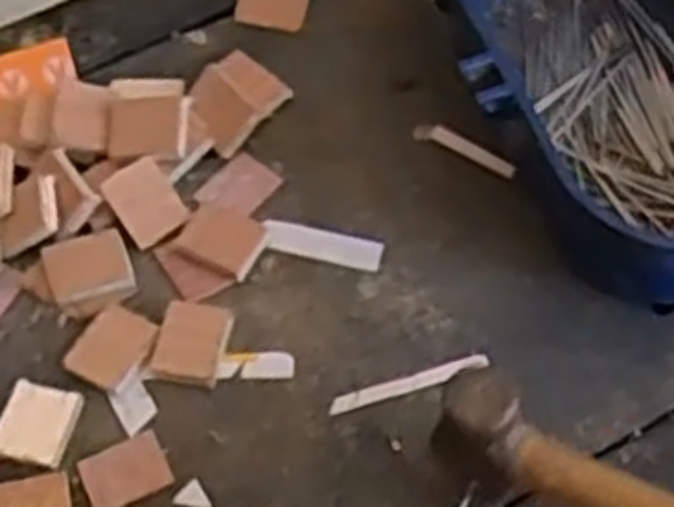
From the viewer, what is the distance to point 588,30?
0.399 meters

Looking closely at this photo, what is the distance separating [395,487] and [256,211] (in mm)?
105

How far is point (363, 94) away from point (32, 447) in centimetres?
16.0

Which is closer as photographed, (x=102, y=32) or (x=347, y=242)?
(x=347, y=242)

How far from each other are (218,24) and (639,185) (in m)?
0.161

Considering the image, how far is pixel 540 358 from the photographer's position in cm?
34.2

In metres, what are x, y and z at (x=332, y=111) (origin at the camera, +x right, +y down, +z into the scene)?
(0.000, -0.048, 0.399)

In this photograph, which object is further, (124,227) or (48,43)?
(48,43)

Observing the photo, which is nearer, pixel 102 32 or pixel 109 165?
pixel 109 165

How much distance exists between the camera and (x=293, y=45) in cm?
41.3

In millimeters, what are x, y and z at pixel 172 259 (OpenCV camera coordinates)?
(-51, 3, 371)

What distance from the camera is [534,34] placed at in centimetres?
40.1

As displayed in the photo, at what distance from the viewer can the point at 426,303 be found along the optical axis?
356 mm

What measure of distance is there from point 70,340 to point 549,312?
5.80 inches

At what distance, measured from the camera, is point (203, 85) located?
390 millimetres

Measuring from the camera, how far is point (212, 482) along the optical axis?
33.4 centimetres

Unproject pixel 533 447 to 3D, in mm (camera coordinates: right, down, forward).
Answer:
(50, 50, 284)

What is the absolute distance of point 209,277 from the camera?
1.202 feet

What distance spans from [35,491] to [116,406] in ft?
0.109

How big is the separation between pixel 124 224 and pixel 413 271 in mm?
92

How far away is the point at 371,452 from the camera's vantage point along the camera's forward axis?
0.332 m
